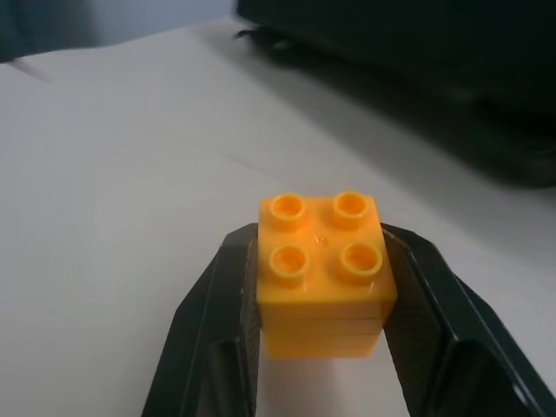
**What's the range from the camera to the orange cube at column 322, row 272? Tell me briefly.**
Around 78 mm.

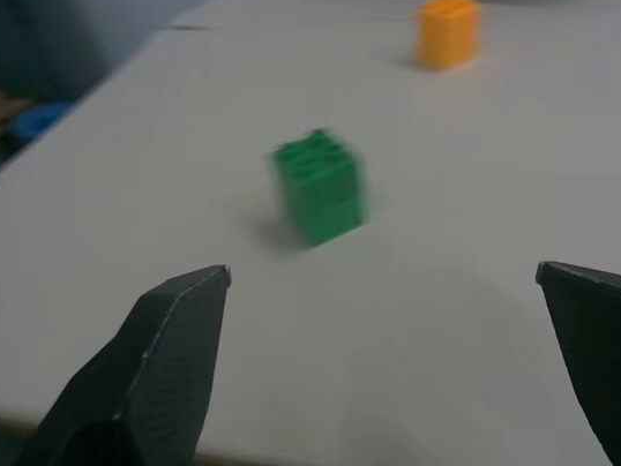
**What's the range from the camera to point column 193, row 282? Tell me briefly.**
Around 84 mm.

